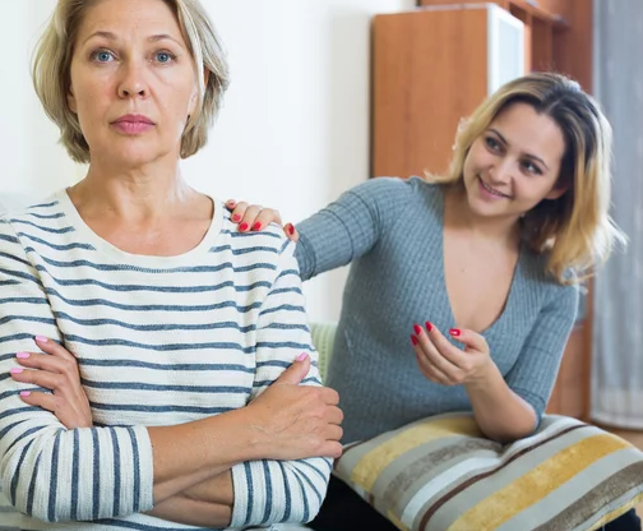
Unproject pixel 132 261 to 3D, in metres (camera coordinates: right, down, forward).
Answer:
(-0.23, -0.01, 1.29)

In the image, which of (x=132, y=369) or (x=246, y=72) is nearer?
(x=132, y=369)

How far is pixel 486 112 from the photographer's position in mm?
2056

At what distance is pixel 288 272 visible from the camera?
1.41 m

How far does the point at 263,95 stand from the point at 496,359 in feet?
5.29

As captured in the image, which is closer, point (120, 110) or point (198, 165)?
point (120, 110)

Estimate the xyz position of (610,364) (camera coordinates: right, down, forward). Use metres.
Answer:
(1.40, 0.48, 5.14)

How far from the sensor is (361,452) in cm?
189

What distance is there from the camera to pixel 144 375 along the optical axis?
124cm

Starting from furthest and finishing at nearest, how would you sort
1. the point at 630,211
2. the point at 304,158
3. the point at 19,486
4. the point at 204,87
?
1. the point at 630,211
2. the point at 304,158
3. the point at 204,87
4. the point at 19,486

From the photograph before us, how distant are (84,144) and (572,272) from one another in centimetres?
107

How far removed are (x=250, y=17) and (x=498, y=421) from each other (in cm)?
182

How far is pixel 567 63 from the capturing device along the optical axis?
5.11 m

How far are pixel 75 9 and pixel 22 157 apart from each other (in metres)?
1.17

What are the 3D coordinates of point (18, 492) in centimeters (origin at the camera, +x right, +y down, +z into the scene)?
(-33, 24, 112)

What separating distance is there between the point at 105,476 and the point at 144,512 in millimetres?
110

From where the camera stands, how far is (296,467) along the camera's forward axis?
4.24 feet

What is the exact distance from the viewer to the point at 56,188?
2569 millimetres

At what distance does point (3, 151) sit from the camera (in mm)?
2402

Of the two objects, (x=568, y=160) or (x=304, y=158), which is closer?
(x=568, y=160)

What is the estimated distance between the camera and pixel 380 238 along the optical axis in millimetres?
2008

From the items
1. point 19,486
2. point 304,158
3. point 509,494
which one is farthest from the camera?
point 304,158

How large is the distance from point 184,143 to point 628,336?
4010 mm
